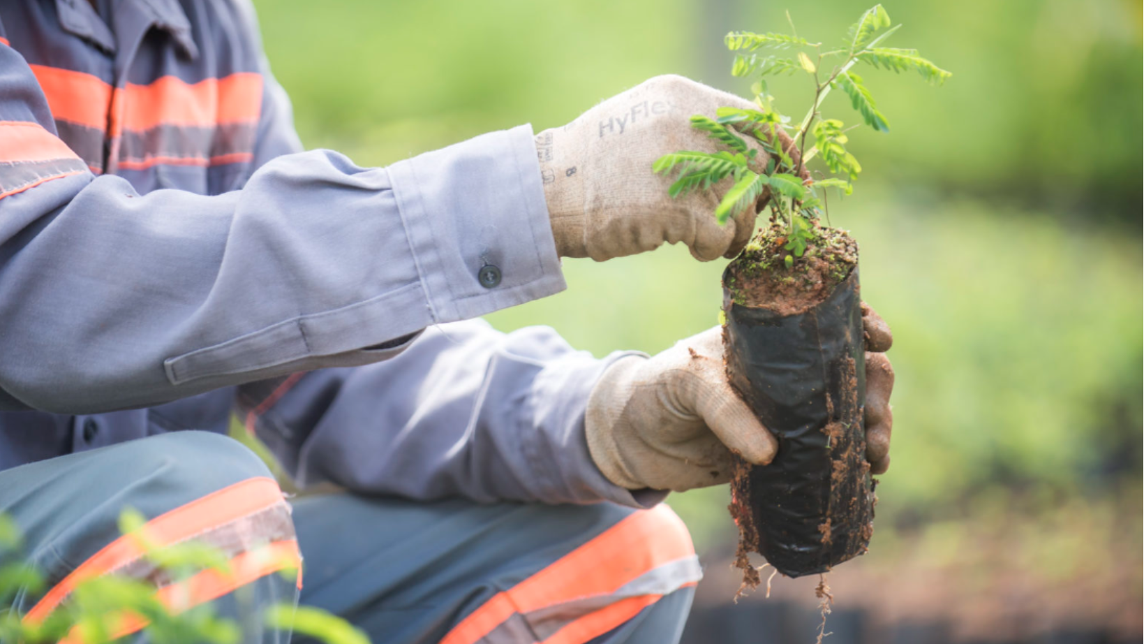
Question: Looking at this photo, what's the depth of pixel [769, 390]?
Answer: 76.5 cm

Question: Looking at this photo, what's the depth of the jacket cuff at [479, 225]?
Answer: 70.0 cm

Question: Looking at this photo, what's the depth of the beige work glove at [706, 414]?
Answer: 78.7 cm

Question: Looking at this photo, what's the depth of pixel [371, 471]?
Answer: 88.2 cm

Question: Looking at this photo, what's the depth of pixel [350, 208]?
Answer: 69.6 cm

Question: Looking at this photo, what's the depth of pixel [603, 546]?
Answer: 85.1 cm

